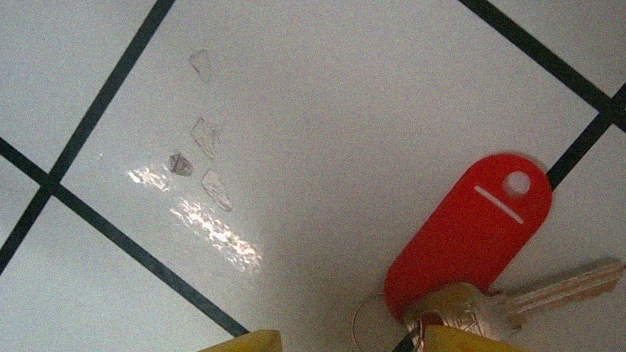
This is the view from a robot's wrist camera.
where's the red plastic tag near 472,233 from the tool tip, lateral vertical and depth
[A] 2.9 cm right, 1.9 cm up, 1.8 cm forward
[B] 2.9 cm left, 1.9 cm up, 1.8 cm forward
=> A
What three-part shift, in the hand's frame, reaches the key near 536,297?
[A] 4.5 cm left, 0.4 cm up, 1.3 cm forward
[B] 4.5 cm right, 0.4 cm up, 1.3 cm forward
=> B
